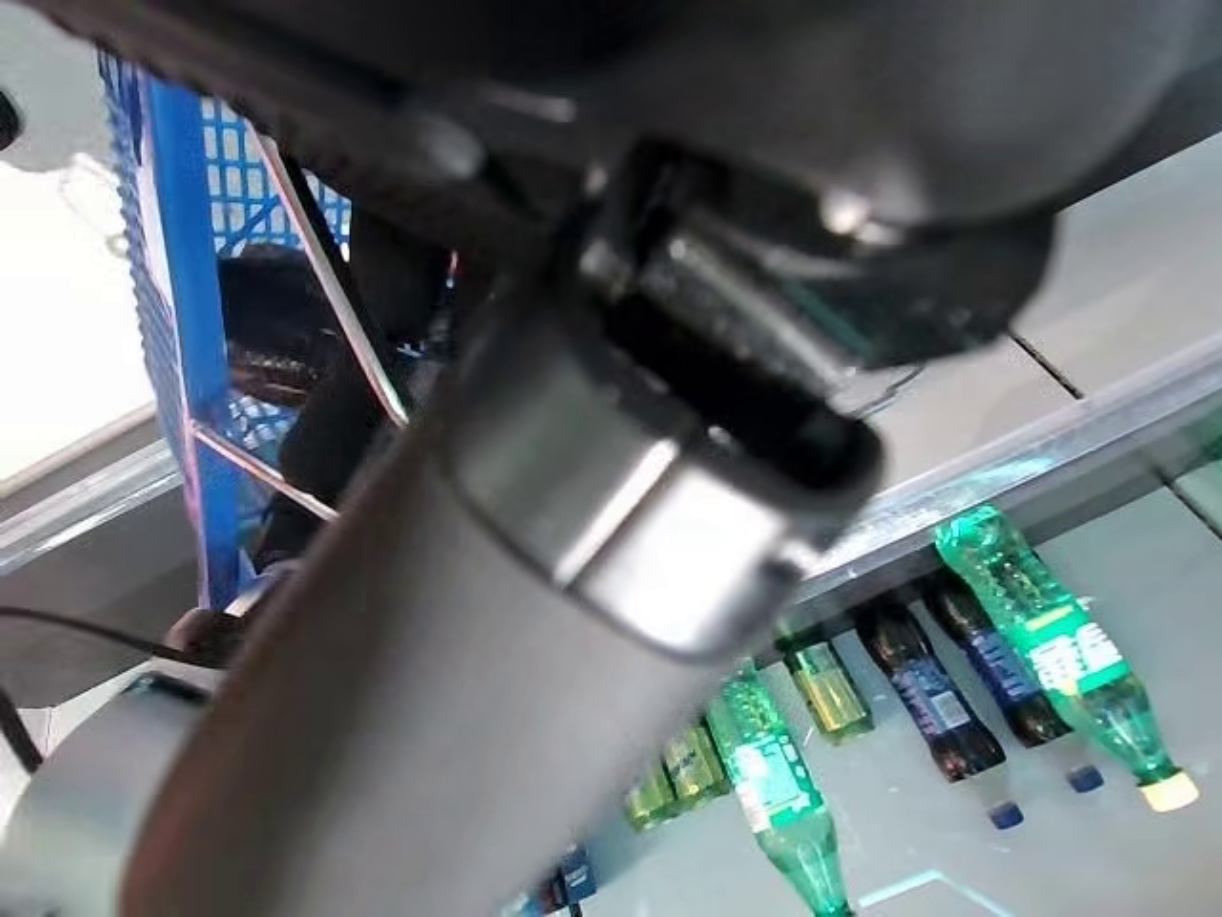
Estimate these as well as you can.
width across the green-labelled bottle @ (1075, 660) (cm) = 5.5
